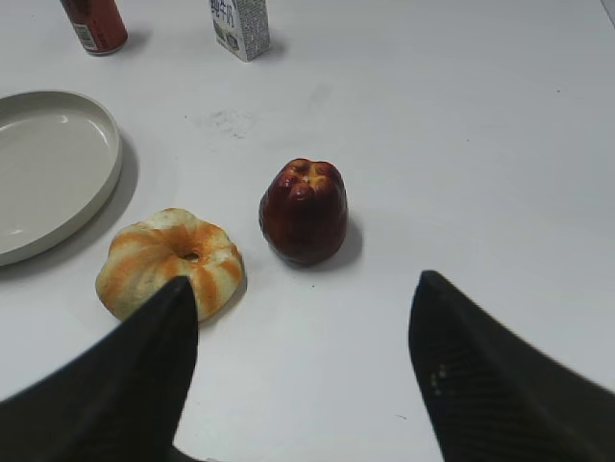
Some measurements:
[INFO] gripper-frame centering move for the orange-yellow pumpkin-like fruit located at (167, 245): 104 millimetres left, then 104 millimetres down
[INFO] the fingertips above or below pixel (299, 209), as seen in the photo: below
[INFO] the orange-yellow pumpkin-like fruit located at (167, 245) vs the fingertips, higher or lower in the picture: higher
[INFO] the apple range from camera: 332 millimetres
